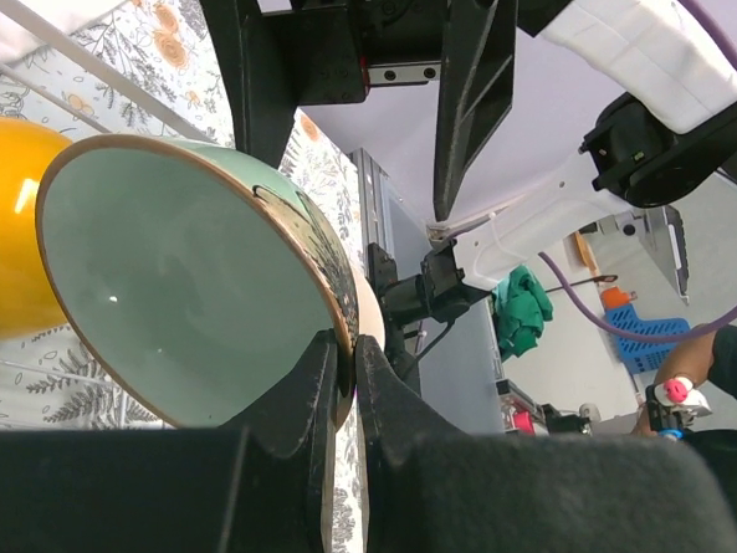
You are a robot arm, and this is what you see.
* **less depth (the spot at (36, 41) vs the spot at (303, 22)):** the spot at (303, 22)
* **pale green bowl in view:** yes
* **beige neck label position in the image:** not in frame
